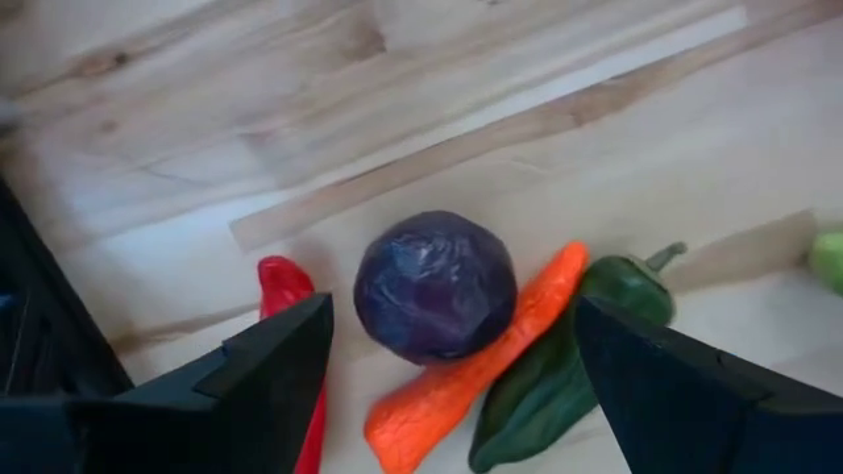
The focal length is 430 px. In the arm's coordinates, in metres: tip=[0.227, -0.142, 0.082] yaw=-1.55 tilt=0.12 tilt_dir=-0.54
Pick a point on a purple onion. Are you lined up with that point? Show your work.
Purple onion: at (435, 286)
Where the gripper would land: (443, 260)
Offset right in the image ≈ -0.003 m
Offset up in the image ≈ -0.010 m
Image right, in the arm's axes = (cos(yaw), sin(yaw)) = (cos(-1.55), sin(-1.55)) = (0.021, -1.000)
Image up, in the arm's axes = (-sin(yaw), cos(yaw)) = (1.000, 0.021)
Move = offset right × image right + offset up × image up = -0.003 × (0.021, -1.000) + (-0.010) × (1.000, 0.021) = (-0.010, 0.003) m
New position = tip + move = (0.227, -0.142) + (-0.010, 0.003) = (0.217, -0.139) m
Length of the move = √((-0.010)² + 0.003²) = 0.010 m
Lined up (within 0.02 m)? 0.010 < 0.02, so yes
